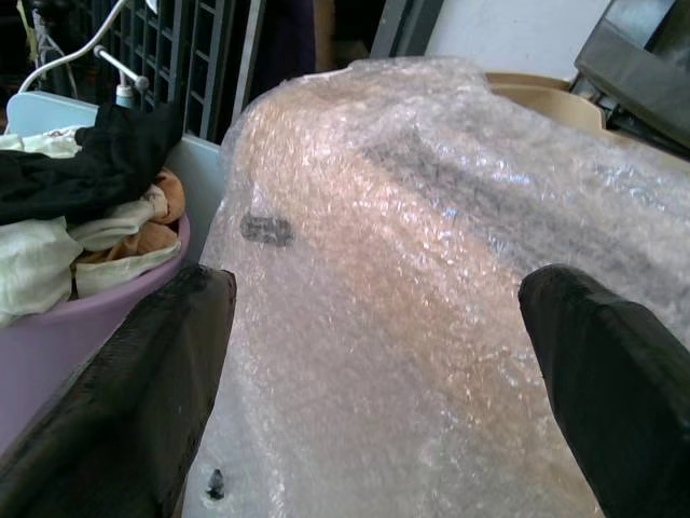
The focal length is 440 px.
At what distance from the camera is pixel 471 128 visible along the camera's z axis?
0.208m

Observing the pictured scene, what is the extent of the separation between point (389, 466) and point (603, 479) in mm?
141

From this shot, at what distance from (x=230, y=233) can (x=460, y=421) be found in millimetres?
207

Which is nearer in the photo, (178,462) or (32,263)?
(178,462)

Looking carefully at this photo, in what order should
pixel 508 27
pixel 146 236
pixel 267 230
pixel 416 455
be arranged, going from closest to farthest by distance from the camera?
pixel 416 455 < pixel 267 230 < pixel 146 236 < pixel 508 27

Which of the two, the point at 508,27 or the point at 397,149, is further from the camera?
the point at 508,27

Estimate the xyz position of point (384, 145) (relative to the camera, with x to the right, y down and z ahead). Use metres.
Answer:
(0.019, -0.055, 0.221)

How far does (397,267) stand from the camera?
0.200 meters

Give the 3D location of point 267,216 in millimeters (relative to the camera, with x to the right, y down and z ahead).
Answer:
(-51, -24, 281)

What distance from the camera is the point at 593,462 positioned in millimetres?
75

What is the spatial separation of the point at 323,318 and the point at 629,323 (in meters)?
0.178

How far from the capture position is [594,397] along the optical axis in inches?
2.90

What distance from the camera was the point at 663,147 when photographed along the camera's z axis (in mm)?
462

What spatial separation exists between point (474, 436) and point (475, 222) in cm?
8.5

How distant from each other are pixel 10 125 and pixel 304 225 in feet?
2.002

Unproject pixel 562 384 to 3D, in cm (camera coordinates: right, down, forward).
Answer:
(4.2, 2.6, 8.4)

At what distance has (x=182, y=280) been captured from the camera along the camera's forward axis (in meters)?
0.081

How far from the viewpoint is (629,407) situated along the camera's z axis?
0.065 metres

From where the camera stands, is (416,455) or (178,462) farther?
(416,455)

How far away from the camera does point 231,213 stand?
0.312m

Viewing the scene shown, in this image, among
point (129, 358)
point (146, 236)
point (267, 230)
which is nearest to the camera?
point (129, 358)

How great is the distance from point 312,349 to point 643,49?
0.467 m

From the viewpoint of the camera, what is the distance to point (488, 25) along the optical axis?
0.711 metres
